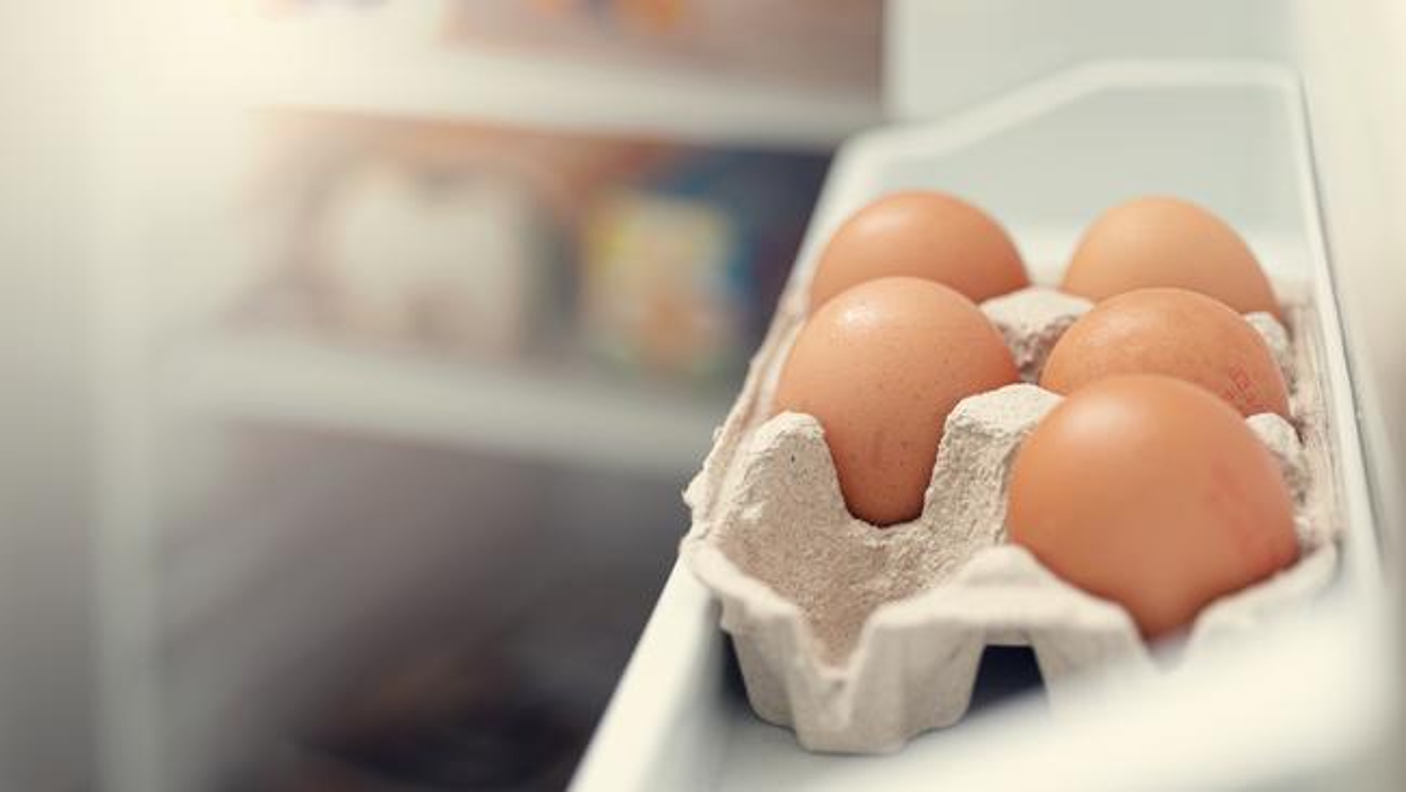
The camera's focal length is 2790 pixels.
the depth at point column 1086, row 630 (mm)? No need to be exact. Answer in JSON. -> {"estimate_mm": 423}
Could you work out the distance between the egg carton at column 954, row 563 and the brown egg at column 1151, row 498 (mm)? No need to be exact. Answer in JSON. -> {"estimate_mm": 51}
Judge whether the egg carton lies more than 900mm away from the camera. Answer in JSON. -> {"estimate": false}
